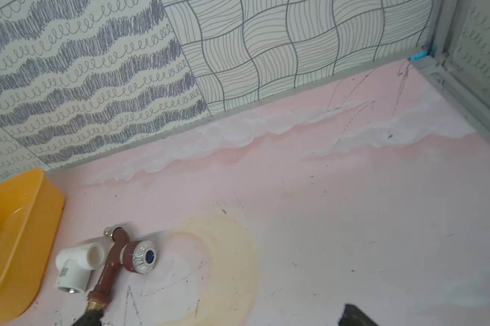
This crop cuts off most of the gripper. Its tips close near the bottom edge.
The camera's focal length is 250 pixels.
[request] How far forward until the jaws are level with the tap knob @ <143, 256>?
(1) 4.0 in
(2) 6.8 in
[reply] 2
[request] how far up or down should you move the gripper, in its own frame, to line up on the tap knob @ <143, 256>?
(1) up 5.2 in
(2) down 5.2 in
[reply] 2
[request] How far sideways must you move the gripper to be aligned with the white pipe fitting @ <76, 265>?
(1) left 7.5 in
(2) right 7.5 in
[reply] 1
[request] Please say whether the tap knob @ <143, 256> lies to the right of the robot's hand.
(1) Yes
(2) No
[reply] 2
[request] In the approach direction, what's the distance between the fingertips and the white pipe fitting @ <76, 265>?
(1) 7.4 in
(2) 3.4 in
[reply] 1
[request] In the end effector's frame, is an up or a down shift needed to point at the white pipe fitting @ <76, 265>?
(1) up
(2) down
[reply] 2
